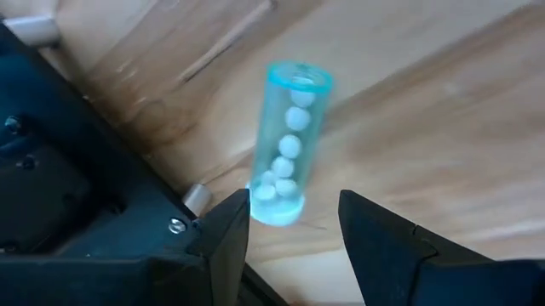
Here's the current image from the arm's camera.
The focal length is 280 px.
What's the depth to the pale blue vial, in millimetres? 117 mm.
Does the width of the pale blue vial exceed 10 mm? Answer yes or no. Yes.
